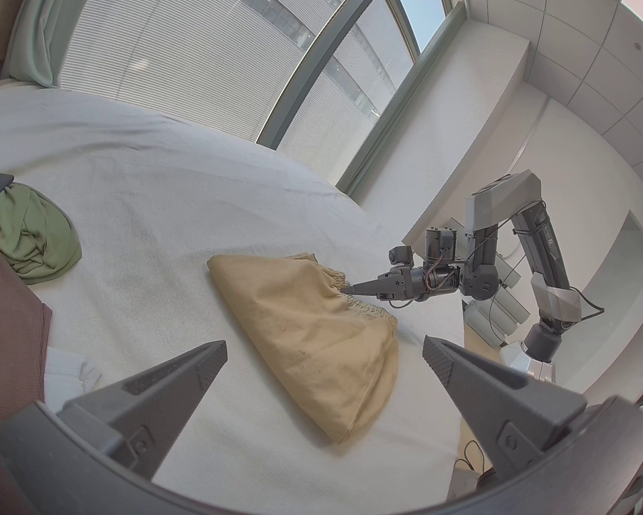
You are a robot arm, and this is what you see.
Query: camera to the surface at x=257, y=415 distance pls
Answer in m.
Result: 0.166 m.
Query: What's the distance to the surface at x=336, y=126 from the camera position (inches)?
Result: 64.0 in.
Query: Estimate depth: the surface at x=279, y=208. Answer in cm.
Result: 55.5 cm.
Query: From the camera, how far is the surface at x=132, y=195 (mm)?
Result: 258 mm.
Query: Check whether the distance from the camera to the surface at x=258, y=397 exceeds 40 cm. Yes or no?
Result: No.
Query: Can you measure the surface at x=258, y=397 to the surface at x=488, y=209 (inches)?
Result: 16.8 in.
